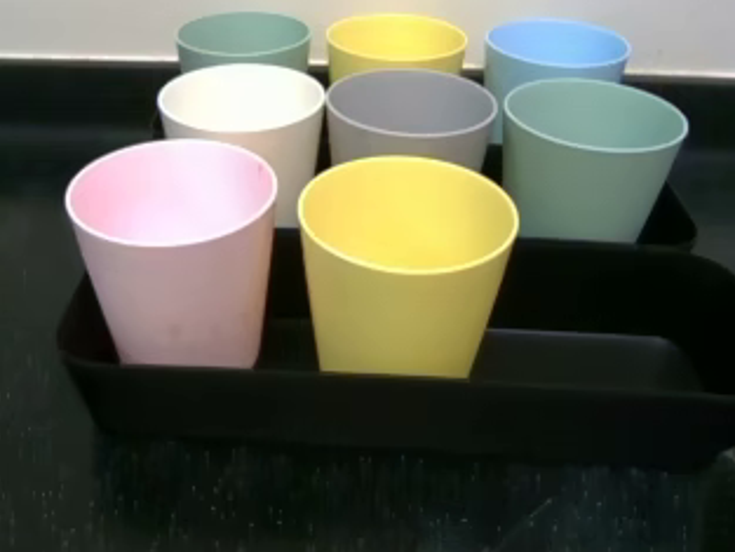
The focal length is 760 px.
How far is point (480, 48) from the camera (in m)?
0.557
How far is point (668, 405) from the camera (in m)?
0.268
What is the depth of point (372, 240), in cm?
32.4
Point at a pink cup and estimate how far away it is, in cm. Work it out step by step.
Pixel: (174, 252)
Edge pixels: (81, 249), (271, 256)
Size in the image = √((271 − 81)² + (256 − 249)²) = 190 px
Real size ≈ 7.1 cm
Distance from the camera = focal length × real size ÷ size in the image = 760 × 7.1 ÷ 190 = 28.4 cm
